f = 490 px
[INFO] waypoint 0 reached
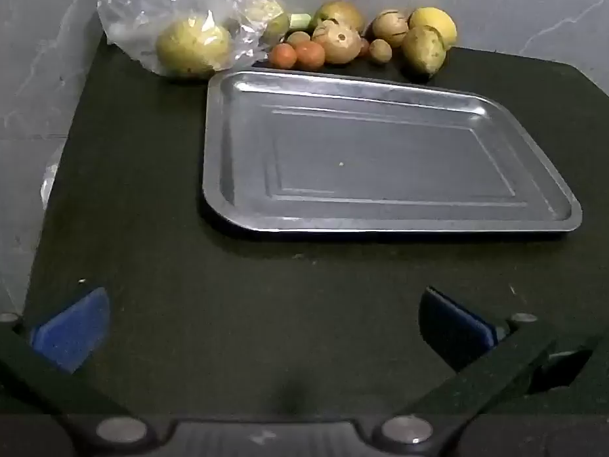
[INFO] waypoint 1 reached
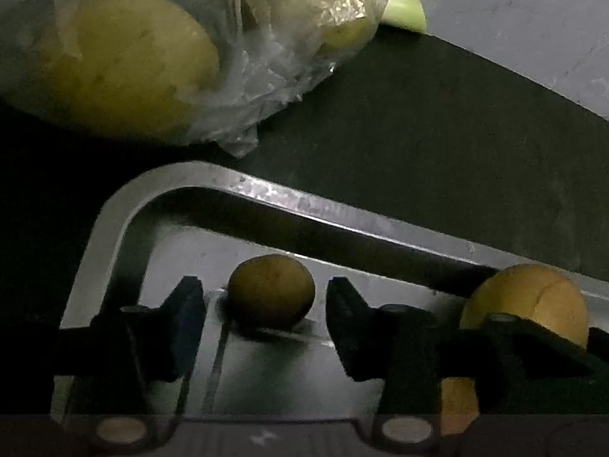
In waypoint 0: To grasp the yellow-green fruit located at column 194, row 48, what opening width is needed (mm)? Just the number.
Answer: 70
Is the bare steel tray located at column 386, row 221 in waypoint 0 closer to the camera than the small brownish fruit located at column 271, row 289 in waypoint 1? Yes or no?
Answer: No
